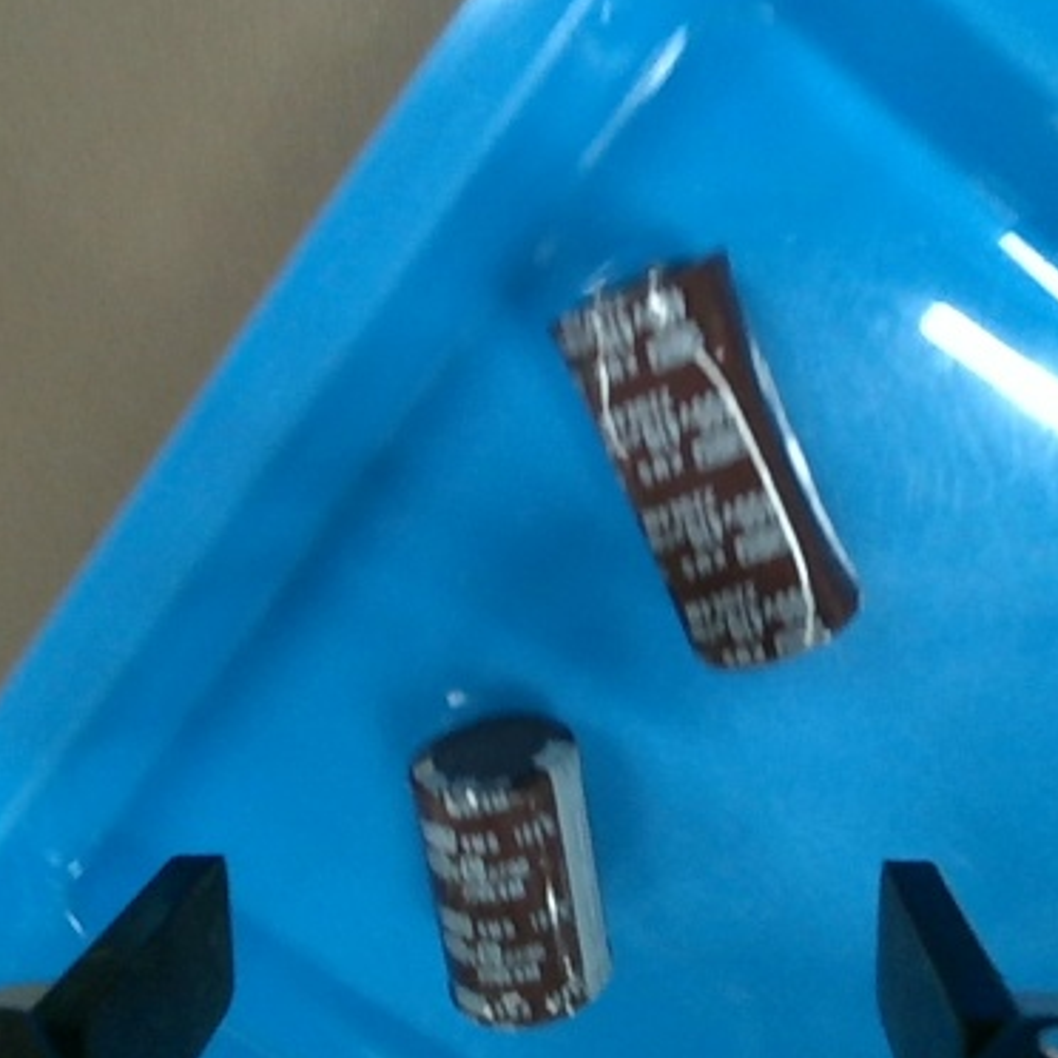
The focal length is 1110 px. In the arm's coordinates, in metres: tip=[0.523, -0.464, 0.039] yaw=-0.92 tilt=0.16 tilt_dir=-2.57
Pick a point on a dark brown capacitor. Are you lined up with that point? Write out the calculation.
Dark brown capacitor: at (496, 789)
Where the gripper would land: (562, 852)
Offset right in the image ≈ -0.010 m
Offset up in the image ≈ 0.012 m
Image right, in the arm's axes = (cos(yaw), sin(yaw)) = (cos(-0.92), sin(-0.92)) = (0.606, -0.796)
Image up, in the arm's axes = (-sin(yaw), cos(yaw)) = (0.796, 0.606)
Move = offset right × image right + offset up × image up = -0.010 × (0.606, -0.796) + 0.012 × (0.796, 0.606) = (0.003, 0.015) m
New position = tip + move = (0.523, -0.464) + (0.003, 0.015) = (0.526, -0.449) m
Length of the move = √(0.003² + 0.015²) = 0.015 m
Lined up (within 0.02 m)? 0.015 < 0.02, so yes
